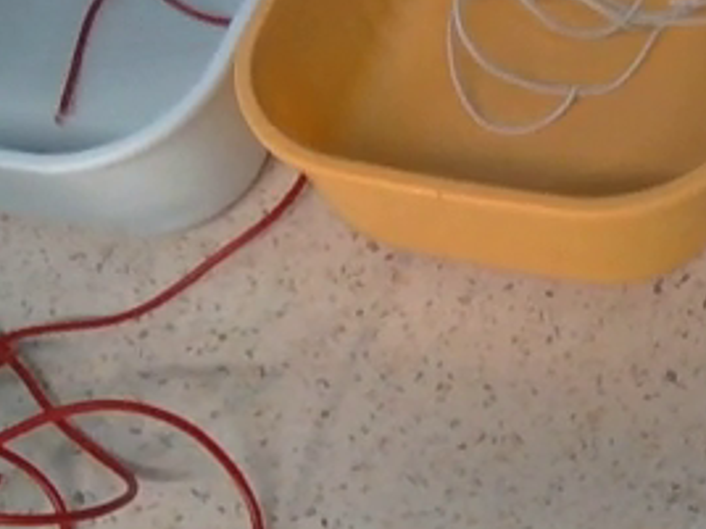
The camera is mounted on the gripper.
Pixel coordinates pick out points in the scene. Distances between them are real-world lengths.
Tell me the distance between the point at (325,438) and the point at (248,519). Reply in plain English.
~3.3 cm
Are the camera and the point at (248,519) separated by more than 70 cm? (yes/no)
no
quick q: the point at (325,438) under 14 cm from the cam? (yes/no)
no
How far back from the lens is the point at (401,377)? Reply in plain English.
Its depth is about 32.9 cm.
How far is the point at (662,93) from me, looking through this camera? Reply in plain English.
It's about 35.2 cm away.
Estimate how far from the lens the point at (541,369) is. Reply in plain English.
I'd say 31.7 cm.
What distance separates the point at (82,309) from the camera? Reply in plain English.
Depth: 37.7 cm.
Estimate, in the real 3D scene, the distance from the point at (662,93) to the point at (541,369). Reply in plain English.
I get 11.1 cm.
